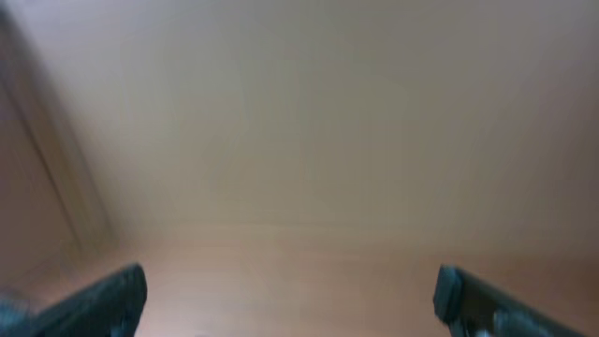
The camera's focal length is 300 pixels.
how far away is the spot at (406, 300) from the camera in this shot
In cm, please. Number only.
52.3
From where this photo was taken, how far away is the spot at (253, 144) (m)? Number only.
0.748
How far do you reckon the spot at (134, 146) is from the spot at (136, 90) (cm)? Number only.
17.5
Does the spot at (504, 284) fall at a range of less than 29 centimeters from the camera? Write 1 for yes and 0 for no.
0
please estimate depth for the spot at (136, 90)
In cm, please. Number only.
80.8
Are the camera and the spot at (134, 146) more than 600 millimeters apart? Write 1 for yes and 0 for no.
1
